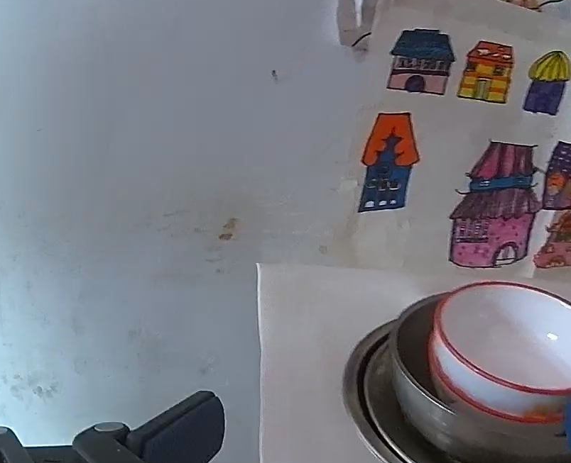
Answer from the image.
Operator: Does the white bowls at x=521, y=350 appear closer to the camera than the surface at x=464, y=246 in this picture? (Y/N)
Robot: Y
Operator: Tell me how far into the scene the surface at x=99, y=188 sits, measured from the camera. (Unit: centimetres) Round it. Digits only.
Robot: 40
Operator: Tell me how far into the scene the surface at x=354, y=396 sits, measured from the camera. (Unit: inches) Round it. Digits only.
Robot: 10
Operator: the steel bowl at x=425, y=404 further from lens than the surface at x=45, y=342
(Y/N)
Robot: N
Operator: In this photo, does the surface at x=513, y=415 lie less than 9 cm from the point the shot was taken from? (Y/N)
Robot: N
